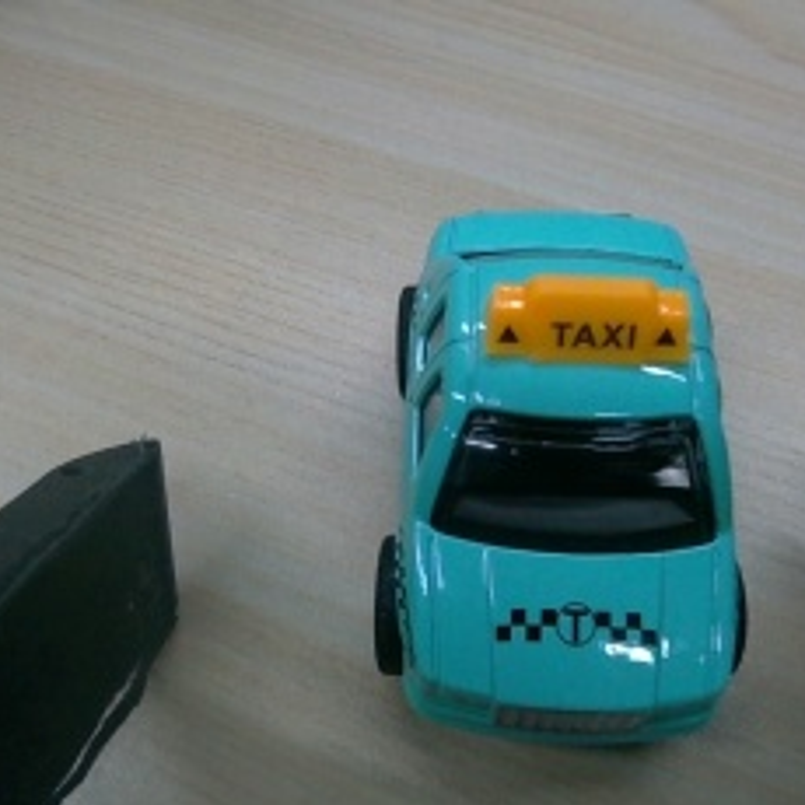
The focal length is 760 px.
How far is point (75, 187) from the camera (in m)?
0.14
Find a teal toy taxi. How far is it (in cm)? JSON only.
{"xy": [561, 621], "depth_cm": 7.5}
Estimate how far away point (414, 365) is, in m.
0.08
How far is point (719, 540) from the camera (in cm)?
7.7
